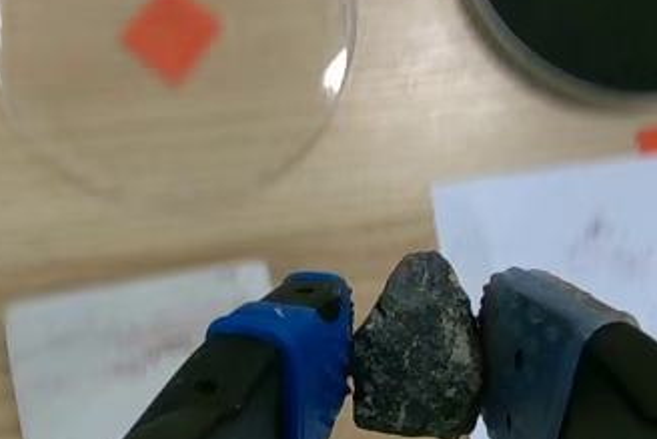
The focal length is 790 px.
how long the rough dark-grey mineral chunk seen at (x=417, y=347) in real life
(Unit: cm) 3.1 cm
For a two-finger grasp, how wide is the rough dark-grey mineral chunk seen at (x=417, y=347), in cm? 2.1 cm
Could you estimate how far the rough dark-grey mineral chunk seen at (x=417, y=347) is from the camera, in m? 0.126 m
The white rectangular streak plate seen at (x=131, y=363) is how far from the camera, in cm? 17.5 cm
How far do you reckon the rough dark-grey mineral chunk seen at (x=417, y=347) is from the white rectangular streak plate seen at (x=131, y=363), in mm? 77 mm
